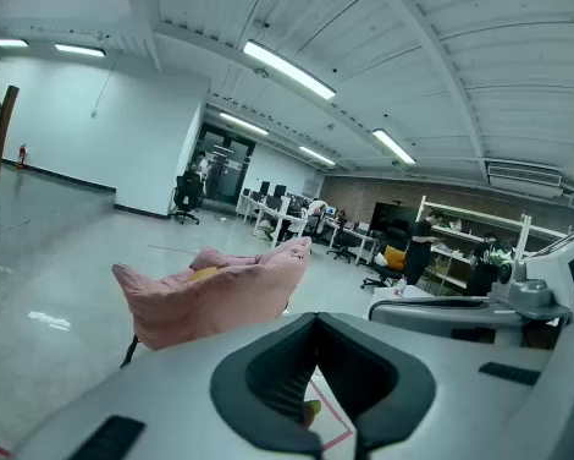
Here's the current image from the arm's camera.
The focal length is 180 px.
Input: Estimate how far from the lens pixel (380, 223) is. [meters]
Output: 4.1 meters
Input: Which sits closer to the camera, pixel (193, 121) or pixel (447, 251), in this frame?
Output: pixel (447, 251)
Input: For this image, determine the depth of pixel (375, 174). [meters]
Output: 4.7 meters
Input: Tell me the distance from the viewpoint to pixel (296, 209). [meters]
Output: 3.4 meters
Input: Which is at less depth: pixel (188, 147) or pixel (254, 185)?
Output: pixel (188, 147)
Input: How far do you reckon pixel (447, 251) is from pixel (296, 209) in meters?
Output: 2.9 meters
